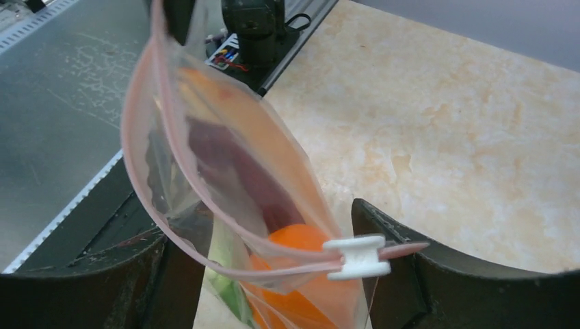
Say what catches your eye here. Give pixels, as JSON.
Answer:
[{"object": "zipper", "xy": [254, 273]}, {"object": "bag", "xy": [263, 227]}]

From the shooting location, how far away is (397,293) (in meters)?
0.090

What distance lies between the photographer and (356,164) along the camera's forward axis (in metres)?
0.430

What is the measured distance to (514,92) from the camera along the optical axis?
49.3 cm

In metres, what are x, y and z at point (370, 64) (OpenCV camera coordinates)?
(0.143, -0.181, 0.527)

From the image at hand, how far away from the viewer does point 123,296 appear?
67 millimetres

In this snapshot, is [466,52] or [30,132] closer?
[30,132]

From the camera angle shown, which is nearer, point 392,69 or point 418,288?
point 418,288

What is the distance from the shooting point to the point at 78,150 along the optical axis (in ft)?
1.443

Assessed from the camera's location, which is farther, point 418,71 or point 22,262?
point 418,71

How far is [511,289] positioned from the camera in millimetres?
45

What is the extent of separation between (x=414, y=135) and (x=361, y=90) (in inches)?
4.59

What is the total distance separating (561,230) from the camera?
38.1cm

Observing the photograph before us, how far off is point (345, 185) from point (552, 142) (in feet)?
1.087

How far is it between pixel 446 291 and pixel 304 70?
49.8 centimetres

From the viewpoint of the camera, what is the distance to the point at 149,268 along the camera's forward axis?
0.080m

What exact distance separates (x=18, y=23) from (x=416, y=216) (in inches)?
31.74

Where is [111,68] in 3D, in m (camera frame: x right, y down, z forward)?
(-0.317, -0.172, 0.518)
